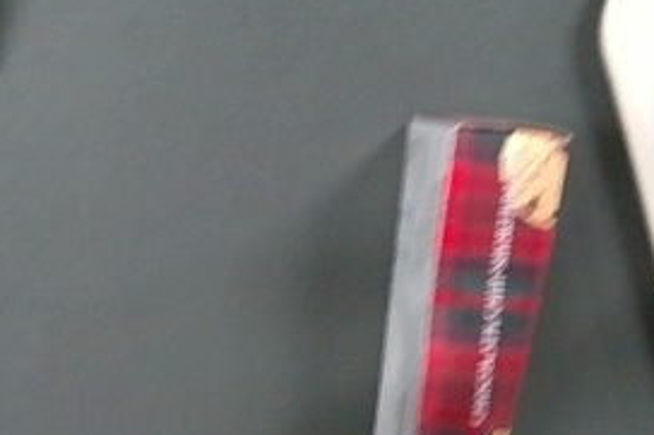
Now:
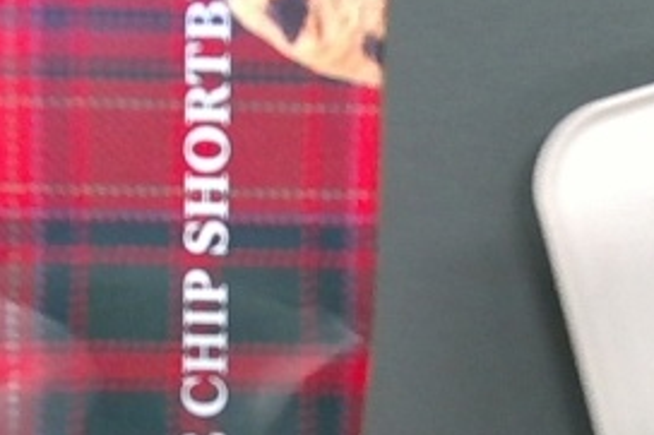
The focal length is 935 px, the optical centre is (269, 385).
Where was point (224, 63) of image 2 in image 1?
out of view
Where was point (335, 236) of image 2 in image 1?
moved
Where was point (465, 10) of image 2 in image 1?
out of view
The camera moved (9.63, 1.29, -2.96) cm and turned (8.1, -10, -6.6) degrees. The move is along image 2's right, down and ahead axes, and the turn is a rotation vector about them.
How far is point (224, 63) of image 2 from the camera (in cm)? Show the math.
Same point in image 1: out of view, so can't triangulate
Estimated depth ≈ 7.0 cm
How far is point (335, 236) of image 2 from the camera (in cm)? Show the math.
Same point in image 1: it moved, so can't triangulate
Estimated depth ≈ 7.2 cm
